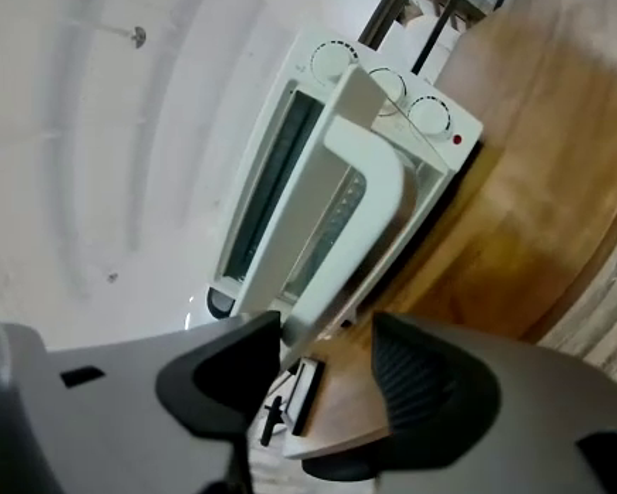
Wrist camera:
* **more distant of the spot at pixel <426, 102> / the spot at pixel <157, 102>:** spot at pixel <157, 102>
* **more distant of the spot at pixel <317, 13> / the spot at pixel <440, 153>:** spot at pixel <317, 13>
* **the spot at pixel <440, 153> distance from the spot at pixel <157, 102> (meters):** 3.8
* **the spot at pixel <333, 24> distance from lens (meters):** 2.6
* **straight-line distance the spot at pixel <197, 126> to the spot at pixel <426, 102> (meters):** 4.5
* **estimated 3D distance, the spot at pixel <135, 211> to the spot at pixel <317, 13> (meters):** 4.9
